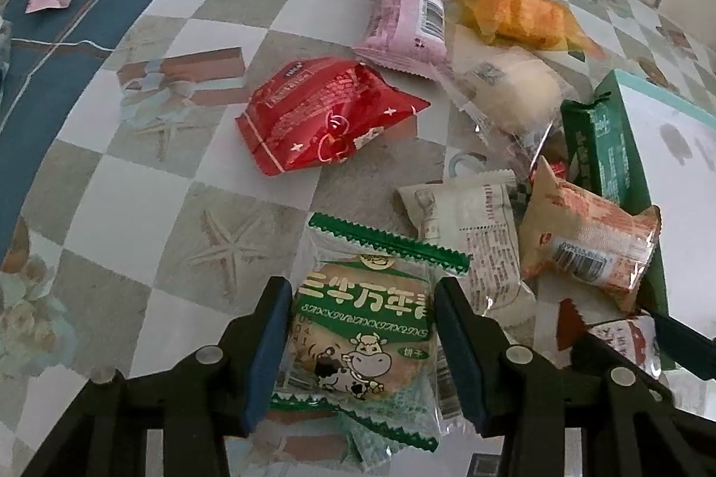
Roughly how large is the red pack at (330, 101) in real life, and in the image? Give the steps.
Physical size ≈ 7.4 cm
Endpoints: (252, 153), (377, 72)
Size in pixels = √((377 - 252)² + (153 - 72)²) = 149 px
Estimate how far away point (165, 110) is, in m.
0.197
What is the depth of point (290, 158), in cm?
15.2
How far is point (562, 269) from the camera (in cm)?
16.0
